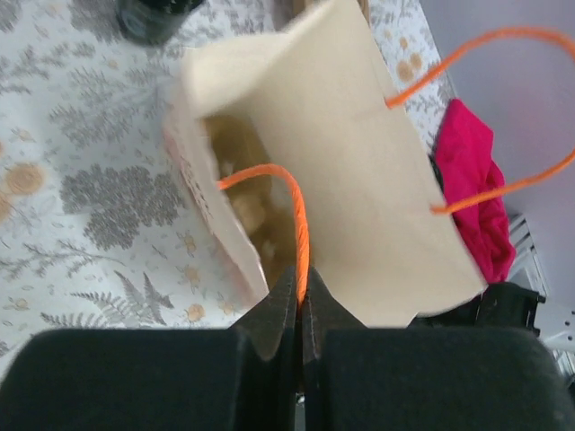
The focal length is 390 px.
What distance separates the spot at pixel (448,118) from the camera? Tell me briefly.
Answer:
Maybe 68.7 centimetres.
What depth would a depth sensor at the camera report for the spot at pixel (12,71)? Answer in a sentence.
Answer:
It's 38.3 centimetres away.
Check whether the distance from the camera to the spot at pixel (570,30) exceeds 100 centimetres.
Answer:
No.
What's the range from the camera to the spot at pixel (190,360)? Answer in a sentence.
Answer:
The spot at pixel (190,360) sits about 3.3 centimetres away.
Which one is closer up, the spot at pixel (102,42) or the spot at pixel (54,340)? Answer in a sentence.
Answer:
The spot at pixel (54,340) is the nearer one.
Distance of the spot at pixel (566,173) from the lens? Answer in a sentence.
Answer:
I'd say 68.7 centimetres.
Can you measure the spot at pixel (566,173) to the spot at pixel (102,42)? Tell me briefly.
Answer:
~77.2 centimetres
